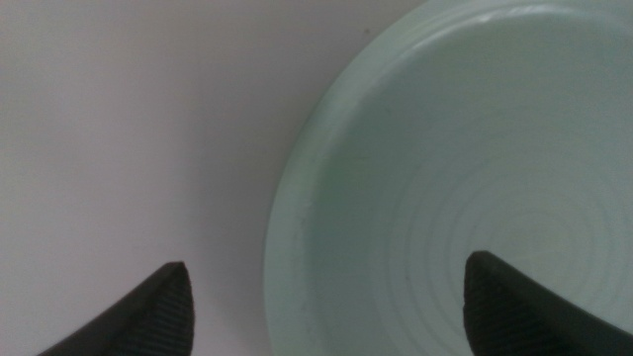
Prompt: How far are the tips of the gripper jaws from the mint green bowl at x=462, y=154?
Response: about 0.075 meters

